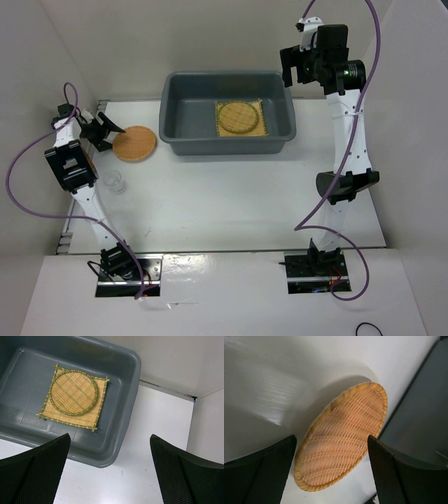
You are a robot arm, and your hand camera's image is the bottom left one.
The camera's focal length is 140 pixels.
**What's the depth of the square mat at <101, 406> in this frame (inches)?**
Around 20.9 inches.

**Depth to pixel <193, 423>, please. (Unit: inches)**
22.6 inches.

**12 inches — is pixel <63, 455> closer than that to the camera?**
Yes

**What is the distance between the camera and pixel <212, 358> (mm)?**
Looks like 378 millimeters.

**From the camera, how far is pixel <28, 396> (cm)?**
I'd say 51.8 centimeters.

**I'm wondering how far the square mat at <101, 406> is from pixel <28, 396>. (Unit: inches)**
About 10.9 inches.

